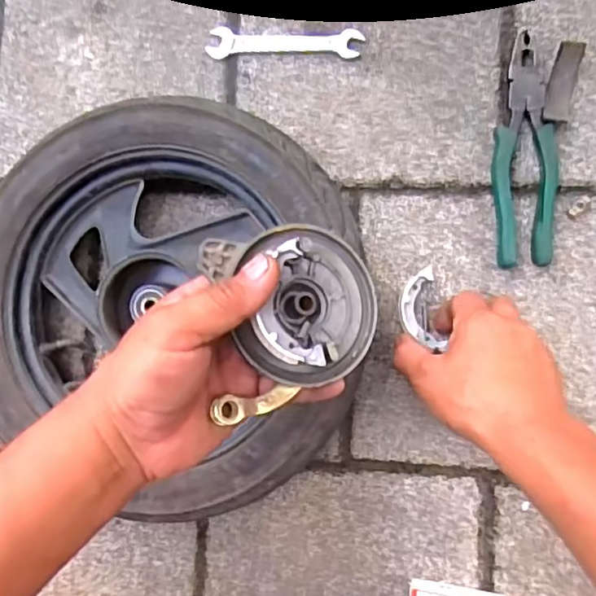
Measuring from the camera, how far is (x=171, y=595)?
1.753 ft

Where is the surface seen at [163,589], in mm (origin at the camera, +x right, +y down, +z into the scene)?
(-124, 269, 536)

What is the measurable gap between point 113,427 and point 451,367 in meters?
0.23

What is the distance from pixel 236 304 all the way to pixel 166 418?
7.1 centimetres

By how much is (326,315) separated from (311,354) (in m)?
0.04

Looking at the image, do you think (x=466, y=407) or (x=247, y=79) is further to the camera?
(x=247, y=79)

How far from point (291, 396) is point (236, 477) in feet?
0.43

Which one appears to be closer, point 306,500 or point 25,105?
point 306,500

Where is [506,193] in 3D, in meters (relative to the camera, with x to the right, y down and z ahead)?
(0.175, -0.088, 0.488)

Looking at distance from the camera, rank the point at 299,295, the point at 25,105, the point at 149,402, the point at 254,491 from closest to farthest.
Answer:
the point at 149,402
the point at 299,295
the point at 254,491
the point at 25,105

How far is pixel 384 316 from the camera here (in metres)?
0.52

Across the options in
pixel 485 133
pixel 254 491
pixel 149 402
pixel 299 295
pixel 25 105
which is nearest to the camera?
pixel 149 402

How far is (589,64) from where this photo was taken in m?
0.49

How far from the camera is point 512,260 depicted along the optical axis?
488 millimetres

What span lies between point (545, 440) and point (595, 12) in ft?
1.22

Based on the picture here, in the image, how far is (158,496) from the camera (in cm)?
46.9

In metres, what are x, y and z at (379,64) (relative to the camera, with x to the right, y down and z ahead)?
(0.073, -0.209, 0.522)

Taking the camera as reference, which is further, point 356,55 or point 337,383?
point 356,55

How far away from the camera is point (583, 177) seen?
494 millimetres

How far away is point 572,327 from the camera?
492mm

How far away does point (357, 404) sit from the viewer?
51.7cm

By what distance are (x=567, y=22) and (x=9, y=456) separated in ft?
1.75

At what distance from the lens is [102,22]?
0.56m
